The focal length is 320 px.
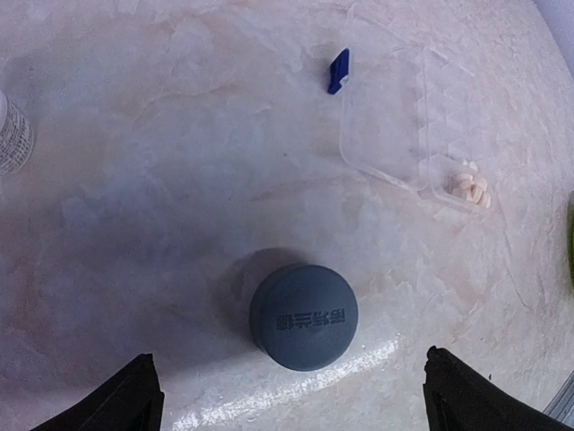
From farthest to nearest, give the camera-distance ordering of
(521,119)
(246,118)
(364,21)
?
1. (521,119)
2. (364,21)
3. (246,118)

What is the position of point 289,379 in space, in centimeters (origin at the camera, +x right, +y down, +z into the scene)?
(0.1, 8.5, 15.0)

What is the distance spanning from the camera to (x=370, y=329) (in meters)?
0.170

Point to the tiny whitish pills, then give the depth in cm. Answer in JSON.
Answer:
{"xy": [468, 188], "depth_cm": 19.3}

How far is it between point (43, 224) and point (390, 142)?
0.205m

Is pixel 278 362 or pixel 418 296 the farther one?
pixel 418 296

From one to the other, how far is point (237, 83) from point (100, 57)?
0.082 meters

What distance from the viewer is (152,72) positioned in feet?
0.492

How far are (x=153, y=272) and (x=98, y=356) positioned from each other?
5.1cm

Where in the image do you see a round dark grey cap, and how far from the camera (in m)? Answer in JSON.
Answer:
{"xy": [303, 316], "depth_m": 0.140}

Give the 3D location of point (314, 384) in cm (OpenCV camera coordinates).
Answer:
(1.4, 9.1, 15.4)

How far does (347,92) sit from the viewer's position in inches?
7.47

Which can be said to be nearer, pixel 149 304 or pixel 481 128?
pixel 149 304

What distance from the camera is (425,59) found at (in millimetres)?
226

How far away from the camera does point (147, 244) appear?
13.8 cm

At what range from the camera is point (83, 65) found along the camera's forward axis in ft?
0.449

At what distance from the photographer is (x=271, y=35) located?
17.8 centimetres

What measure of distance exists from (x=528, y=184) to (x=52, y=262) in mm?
385

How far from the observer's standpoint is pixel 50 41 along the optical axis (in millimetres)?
130
